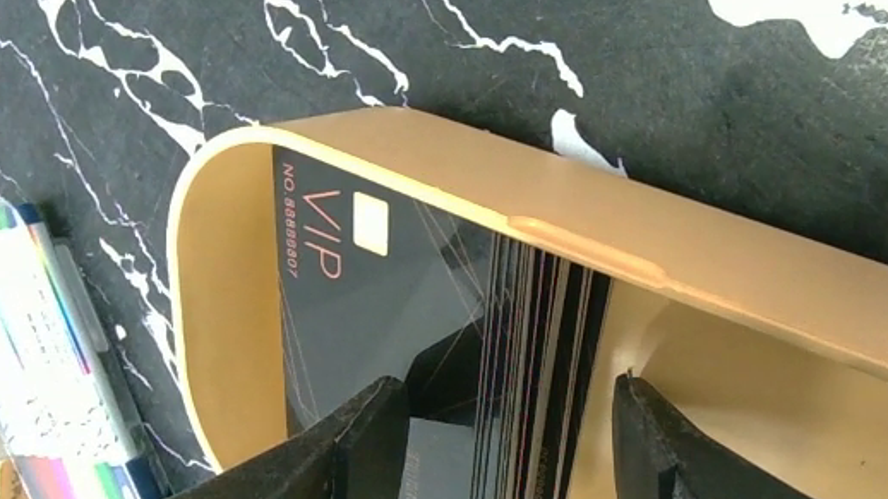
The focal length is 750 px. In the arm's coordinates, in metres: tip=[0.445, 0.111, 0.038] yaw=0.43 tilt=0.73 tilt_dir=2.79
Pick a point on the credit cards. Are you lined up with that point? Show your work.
Credit cards: pixel (391, 273)
Spot straight below the gripper: (505, 393)
Gap right in the image ≈ -0.015 m
Gap up in the image ≈ 0.027 m
Image right, in the arm's axes = (cos(yaw), sin(yaw)) = (cos(0.43), sin(0.43)) = (0.909, 0.417)
Image up, in the arm's axes = (-sin(yaw), cos(yaw)) = (-0.417, 0.909)
Move = gap right × image right + gap up × image up = -0.015 × (0.909, 0.417) + 0.027 × (-0.417, 0.909) = (-0.025, 0.018) m
Goal = tip + move = (0.445, 0.111) + (-0.025, 0.018) = (0.420, 0.129) m
Distance to move = √((-0.025)² + 0.018²) = 0.031 m
Lined up (within 0.02 m)? 0.031 ≥ 0.02, so no
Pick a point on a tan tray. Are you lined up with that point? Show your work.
Tan tray: pixel (861, 324)
Spot straight below the gripper: (505, 393)
Gap right in the image ≈ 0.065 m
Gap up in the image ≈ 0.034 m
Image right, in the arm's axes = (cos(yaw), sin(yaw)) = (cos(0.43), sin(0.43)) = (0.909, 0.417)
Image up, in the arm's axes = (-sin(yaw), cos(yaw)) = (-0.417, 0.909)
Move = gap right × image right + gap up × image up = 0.065 × (0.909, 0.417) + 0.034 × (-0.417, 0.909) = (0.045, 0.058) m
Goal = tip + move = (0.445, 0.111) + (0.045, 0.058) = (0.490, 0.169) m
Distance to move = √(0.045² + 0.058²) = 0.073 m
Lined up (within 0.02 m)? 0.073 ≥ 0.02, so no
